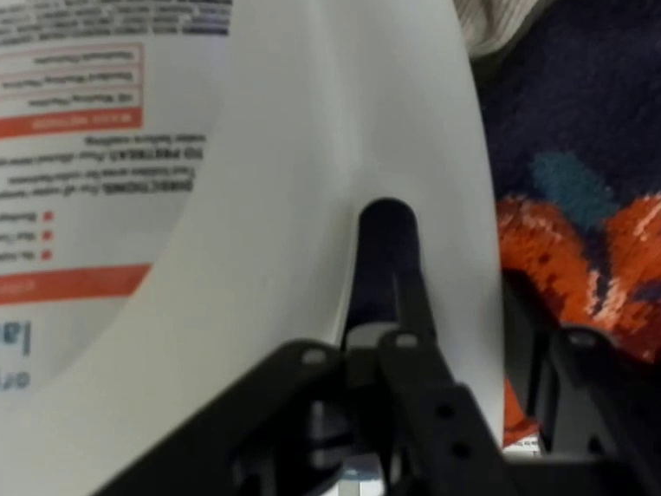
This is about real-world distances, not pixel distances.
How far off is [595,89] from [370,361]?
16.3 cm

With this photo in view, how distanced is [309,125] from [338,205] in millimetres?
22

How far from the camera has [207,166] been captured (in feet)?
0.519

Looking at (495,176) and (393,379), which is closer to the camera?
(393,379)

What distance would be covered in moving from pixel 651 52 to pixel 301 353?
0.174 meters

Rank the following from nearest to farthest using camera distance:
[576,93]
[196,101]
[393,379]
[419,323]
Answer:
[393,379] < [419,323] < [196,101] < [576,93]

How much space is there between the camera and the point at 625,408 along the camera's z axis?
97 mm

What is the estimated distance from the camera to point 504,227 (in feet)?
0.759

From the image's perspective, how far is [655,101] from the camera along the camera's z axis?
0.230 metres

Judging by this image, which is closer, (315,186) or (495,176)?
(315,186)

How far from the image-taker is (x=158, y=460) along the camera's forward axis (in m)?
0.093

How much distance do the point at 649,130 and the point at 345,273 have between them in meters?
0.144

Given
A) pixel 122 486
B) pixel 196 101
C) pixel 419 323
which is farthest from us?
pixel 196 101

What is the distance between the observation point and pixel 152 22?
16.3cm

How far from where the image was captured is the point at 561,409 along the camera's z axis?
0.120 meters

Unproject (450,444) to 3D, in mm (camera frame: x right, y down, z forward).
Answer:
(17, 28, 90)

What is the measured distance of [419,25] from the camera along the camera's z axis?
171mm

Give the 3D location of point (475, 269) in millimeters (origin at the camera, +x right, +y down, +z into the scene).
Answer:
(37, 5, 164)

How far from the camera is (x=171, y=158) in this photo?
0.158 metres

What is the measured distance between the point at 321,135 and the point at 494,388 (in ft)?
0.254

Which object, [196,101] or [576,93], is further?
[576,93]

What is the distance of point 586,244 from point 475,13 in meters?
0.097

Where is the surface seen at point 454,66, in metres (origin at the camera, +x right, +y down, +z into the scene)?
(0.034, -0.050, 0.172)
